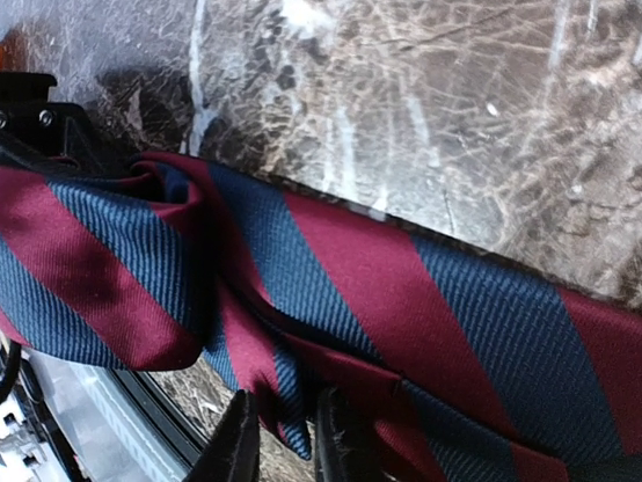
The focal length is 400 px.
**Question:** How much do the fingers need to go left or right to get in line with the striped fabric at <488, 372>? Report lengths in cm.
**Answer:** Should be 3.8cm to the right.

